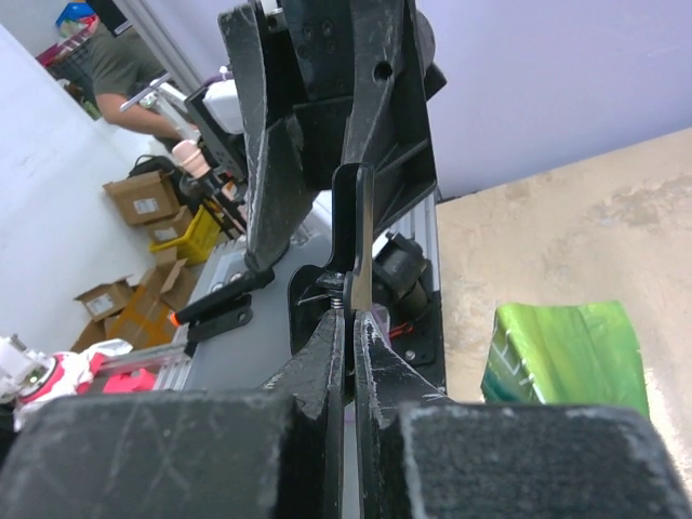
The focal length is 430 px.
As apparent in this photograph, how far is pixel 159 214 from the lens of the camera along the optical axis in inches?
99.06

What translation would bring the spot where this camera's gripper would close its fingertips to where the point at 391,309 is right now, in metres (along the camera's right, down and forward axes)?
(0.056, 0.046, 0.475)

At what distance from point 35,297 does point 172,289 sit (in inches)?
25.69

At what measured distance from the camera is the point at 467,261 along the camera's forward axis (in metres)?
0.693

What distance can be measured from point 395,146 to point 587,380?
258 millimetres

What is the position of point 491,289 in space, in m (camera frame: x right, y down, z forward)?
(0.205, 0.035, 0.636)

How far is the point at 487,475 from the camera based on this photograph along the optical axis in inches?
1.18

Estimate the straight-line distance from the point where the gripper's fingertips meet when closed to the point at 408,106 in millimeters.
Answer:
106

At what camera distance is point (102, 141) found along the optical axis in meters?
2.485

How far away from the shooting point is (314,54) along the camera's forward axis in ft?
0.667

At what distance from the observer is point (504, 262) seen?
0.659 metres

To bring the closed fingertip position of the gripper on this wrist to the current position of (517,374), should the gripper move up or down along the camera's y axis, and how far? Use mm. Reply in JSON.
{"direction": "down", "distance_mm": 71}

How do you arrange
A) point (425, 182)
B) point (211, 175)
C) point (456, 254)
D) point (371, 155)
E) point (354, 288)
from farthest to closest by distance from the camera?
point (211, 175) → point (456, 254) → point (425, 182) → point (371, 155) → point (354, 288)

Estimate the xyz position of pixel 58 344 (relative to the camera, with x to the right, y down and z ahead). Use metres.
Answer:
(-1.429, 0.379, 2.032)

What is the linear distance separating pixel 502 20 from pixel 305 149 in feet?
1.796

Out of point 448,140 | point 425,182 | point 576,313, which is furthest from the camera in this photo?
point 448,140

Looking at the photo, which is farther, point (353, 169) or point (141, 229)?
point (141, 229)

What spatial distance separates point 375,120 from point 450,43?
566mm

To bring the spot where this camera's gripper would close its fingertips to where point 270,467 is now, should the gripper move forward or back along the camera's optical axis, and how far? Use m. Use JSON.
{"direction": "back", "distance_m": 0.115}

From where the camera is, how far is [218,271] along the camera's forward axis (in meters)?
1.006

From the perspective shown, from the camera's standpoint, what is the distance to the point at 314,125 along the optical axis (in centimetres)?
22.0

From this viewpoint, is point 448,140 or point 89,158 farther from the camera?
point 89,158

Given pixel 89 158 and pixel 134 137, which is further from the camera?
pixel 134 137

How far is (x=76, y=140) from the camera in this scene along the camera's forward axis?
7.684 ft

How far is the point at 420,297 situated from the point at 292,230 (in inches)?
17.33

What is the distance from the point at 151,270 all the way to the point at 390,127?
8.612 feet

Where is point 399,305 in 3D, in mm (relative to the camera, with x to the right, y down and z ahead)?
(65, 57, 615)
